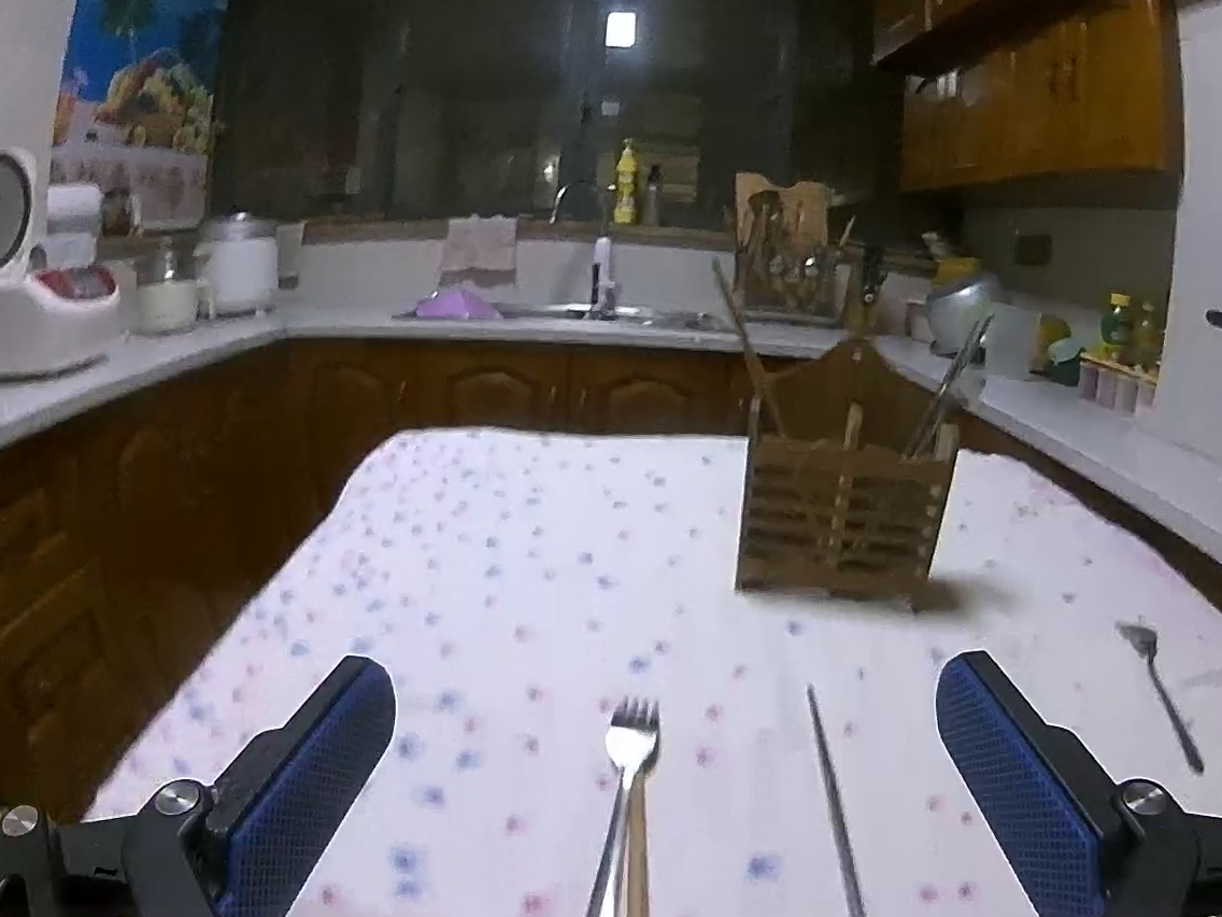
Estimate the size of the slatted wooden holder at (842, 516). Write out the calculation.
Real span ≈ 18.8 cm
Edges: (839, 593), (862, 339)
Span in pixels = √((862 − 839)² + (593 − 339)²) = 255 px
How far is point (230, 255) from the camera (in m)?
1.425
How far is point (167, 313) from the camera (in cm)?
118.7
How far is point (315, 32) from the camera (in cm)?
173.9
